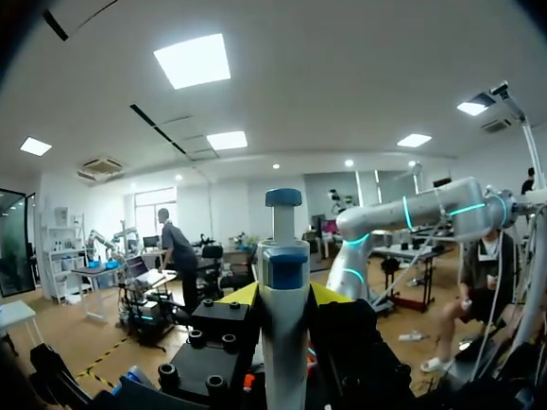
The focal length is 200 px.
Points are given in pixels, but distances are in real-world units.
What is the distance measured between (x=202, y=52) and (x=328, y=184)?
489.2 centimetres

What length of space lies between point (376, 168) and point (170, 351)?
20.559 feet

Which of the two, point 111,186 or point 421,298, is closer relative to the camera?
point 421,298

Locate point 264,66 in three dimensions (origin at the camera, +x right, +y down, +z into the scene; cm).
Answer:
(-10.3, -129.5, 155.2)

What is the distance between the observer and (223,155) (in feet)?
12.391

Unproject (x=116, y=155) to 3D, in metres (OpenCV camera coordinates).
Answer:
(-2.767, -0.882, 2.653)

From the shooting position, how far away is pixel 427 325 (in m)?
1.321

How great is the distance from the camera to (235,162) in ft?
13.199

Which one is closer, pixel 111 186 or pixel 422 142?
pixel 422 142

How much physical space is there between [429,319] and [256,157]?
12.602 ft

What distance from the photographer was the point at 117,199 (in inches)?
185.43

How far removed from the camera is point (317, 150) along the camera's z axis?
12.995 ft

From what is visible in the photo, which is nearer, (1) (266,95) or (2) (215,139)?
(1) (266,95)

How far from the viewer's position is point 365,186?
5613 mm

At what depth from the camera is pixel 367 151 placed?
4.066 metres

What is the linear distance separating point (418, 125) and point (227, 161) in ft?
12.125

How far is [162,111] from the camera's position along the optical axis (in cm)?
194.3
